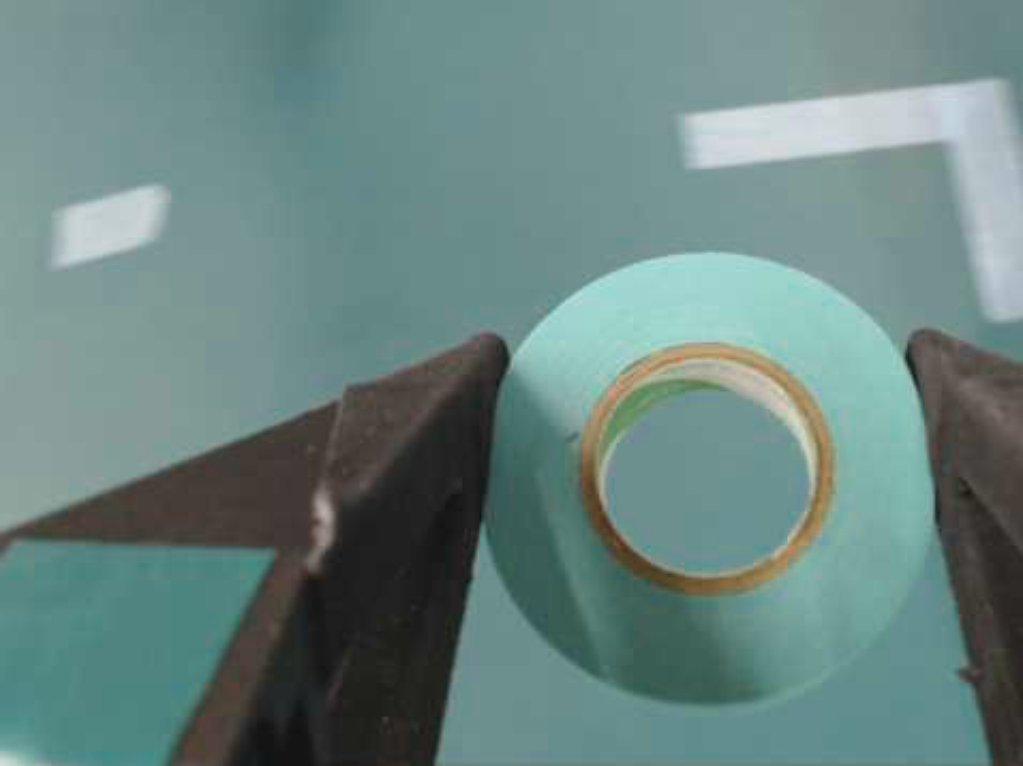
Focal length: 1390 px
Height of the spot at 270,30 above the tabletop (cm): 0.0
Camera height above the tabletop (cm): 31.3
